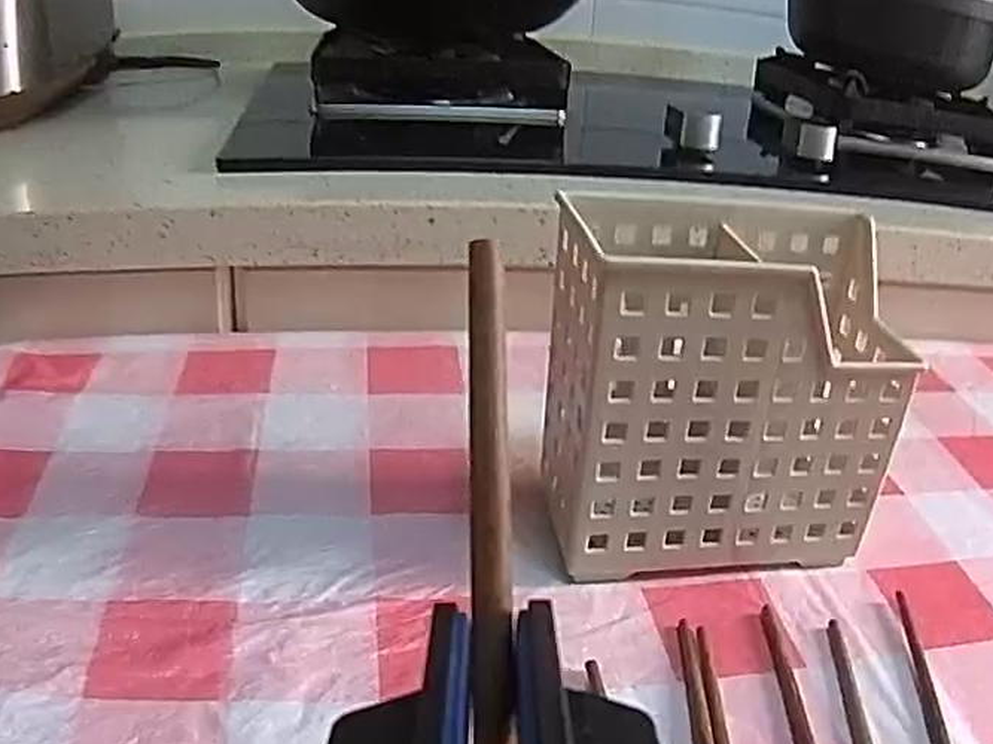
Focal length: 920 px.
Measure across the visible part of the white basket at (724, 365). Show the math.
Real size ~ 15.9 cm
Edges: (723, 566), (742, 206)
Size in the image = sqrt((742 - 723)**2 + (566 - 206)**2) = 361 px
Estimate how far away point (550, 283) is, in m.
0.575
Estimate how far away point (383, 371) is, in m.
0.542
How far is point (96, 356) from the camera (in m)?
0.537
